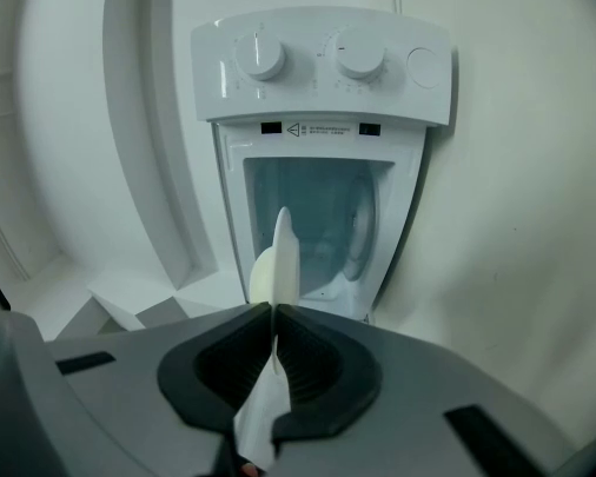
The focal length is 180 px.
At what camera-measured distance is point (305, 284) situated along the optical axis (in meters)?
0.42

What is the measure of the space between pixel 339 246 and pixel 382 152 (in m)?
0.37

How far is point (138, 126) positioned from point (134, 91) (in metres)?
0.13

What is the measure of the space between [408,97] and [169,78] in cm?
68.3

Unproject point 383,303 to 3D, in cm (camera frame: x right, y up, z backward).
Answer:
(15.6, -11.9, -30.7)

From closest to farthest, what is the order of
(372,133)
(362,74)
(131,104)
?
1. (362,74)
2. (372,133)
3. (131,104)

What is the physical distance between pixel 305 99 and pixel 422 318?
0.27m

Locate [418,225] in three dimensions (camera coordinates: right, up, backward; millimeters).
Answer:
(162, 15, -218)

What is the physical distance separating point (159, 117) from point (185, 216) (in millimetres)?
405

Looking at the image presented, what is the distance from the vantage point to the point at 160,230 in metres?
0.60

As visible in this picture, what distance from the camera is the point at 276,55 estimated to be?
0.311ft

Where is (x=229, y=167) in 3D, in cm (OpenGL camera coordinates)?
(-8.3, 8.5, -19.4)

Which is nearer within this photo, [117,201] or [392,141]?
[392,141]

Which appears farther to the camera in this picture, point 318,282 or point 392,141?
point 318,282

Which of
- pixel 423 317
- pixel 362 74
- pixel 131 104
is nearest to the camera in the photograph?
pixel 362 74

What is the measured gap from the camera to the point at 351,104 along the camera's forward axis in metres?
0.12

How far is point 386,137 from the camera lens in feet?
0.53

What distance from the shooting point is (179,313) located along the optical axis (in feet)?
2.51

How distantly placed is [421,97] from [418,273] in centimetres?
20.1

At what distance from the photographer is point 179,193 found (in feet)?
1.98

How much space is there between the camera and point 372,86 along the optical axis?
0.370 ft

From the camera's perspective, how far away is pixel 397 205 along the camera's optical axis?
0.21 m

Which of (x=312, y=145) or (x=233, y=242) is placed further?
(x=233, y=242)
